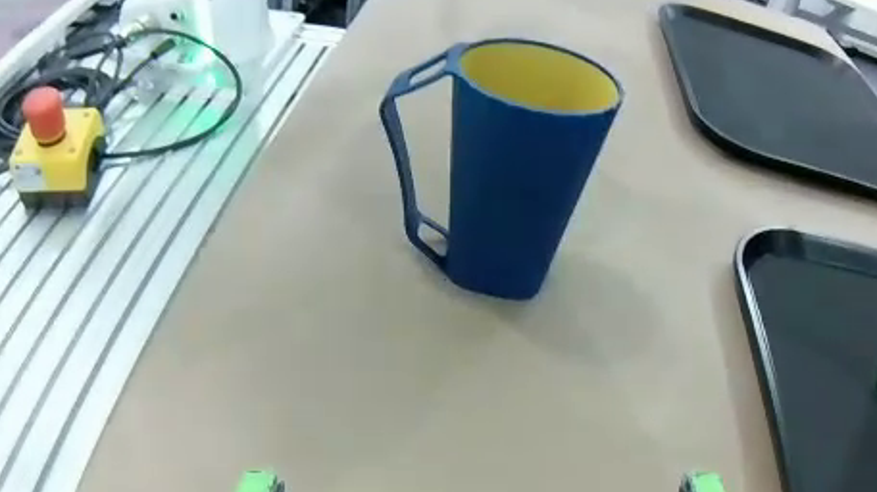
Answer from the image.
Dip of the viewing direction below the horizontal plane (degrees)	40
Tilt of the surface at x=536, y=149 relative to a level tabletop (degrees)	85
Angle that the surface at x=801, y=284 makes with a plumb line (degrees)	90
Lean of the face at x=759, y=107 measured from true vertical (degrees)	89
